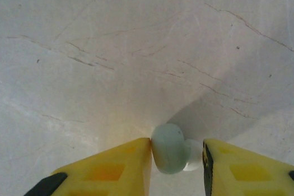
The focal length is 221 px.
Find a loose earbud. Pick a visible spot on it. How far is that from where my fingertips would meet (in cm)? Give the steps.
Where the fingertips would meet: at (177, 149), depth ≈ 9.3 cm
Loose earbud: at (167, 149), depth ≈ 8.7 cm
Forward = object depth − fingertip depth = 8.7 − 9.3 = -0.6 cm
Right of the fingertips ≈ -0.4 cm
Down from the fingertips ≈ -0.3 cm
Distance = √(forward² + right² + down²) = √((-0.6)² + (-0.4)² + (-0.3)²) = 0.8 cm
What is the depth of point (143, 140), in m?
0.085
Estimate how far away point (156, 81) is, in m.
0.093
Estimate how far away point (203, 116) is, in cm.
10.0
